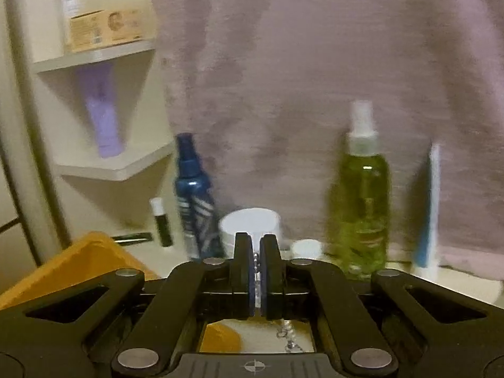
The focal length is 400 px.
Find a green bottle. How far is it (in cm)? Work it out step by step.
Location: (362, 211)
Opposite edges: (337, 190), (389, 190)
Apparent size = 389 - 337 = 52 px
Real size: about 4.9 cm
Depth = focal length * real size / apparent size = 400 * 4.9 / 52 = 37.7 cm
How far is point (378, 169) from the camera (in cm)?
34.3
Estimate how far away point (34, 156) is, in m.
0.59
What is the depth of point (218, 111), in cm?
43.1
